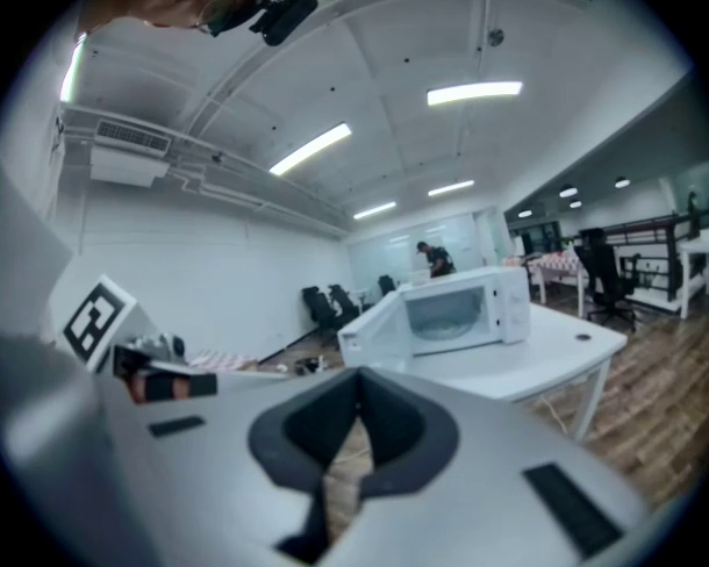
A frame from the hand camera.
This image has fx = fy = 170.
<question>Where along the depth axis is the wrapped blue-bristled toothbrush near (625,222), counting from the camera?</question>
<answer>I can't spot any wrapped blue-bristled toothbrush.</answer>
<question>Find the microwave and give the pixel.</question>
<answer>(470,310)</answer>
